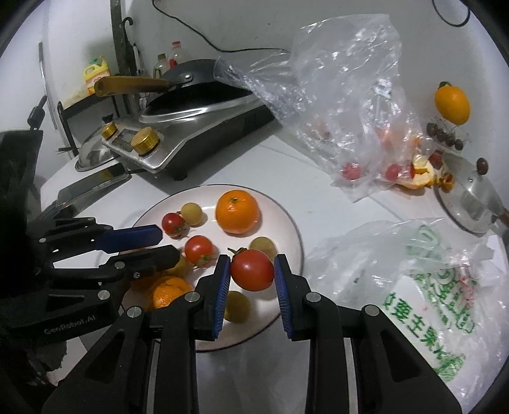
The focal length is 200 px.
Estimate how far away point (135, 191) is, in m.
0.29
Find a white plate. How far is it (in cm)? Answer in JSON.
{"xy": [276, 226], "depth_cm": 18.5}
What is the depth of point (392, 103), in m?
0.20
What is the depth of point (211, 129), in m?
0.26
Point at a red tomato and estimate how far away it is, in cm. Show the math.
Pixel: (251, 269)
Edge pixels: (252, 249), (252, 291)
Span in pixels = 291 − 249 = 42 px
Physical span ≈ 2.6 cm
Distance = focal length × physical span / span in pixels = 200 × 2.6 / 42 = 12.4 cm
